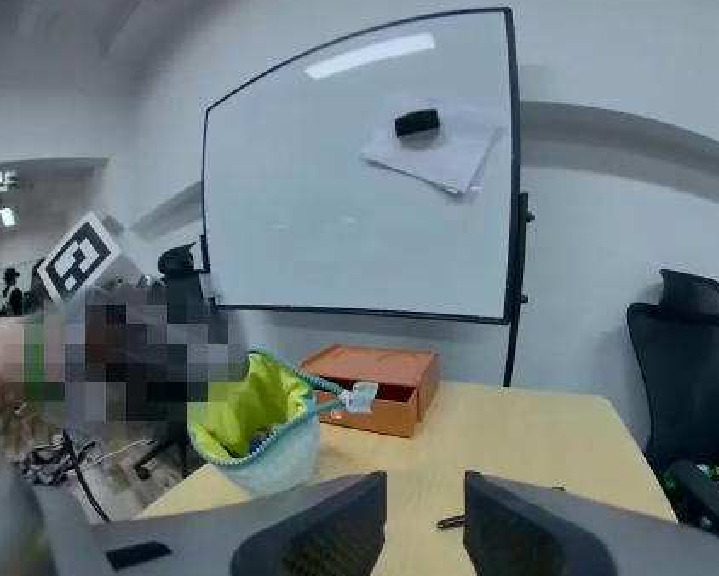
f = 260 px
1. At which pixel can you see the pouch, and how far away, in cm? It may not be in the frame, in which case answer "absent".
(263, 416), 21.8 centimetres
